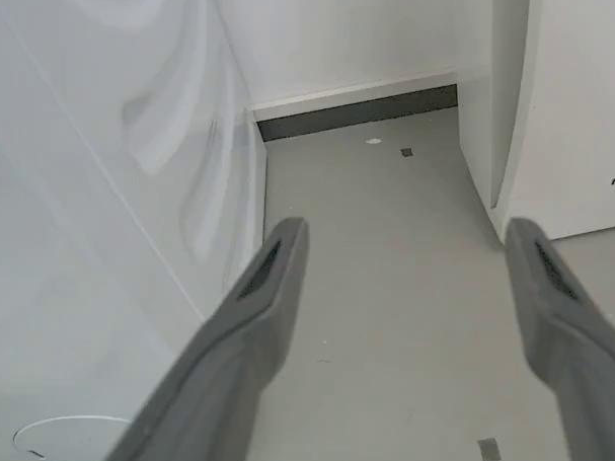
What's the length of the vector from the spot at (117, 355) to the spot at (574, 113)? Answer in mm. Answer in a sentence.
Between the spot at (117, 355) and the spot at (574, 113), the distance is 415 millimetres.
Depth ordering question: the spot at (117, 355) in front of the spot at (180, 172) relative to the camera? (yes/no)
yes
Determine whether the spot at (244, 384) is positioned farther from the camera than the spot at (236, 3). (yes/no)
no
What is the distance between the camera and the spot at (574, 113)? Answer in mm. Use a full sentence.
The distance from the camera to the spot at (574, 113) comes out to 415 millimetres.
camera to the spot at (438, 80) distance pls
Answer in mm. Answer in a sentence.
Looking through the camera, the spot at (438, 80) is about 769 millimetres away.
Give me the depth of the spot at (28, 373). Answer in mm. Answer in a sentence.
Looking through the camera, the spot at (28, 373) is about 366 millimetres away.
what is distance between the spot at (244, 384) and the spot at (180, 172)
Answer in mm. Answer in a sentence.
A straight line from the spot at (244, 384) to the spot at (180, 172) would be 384 millimetres long.
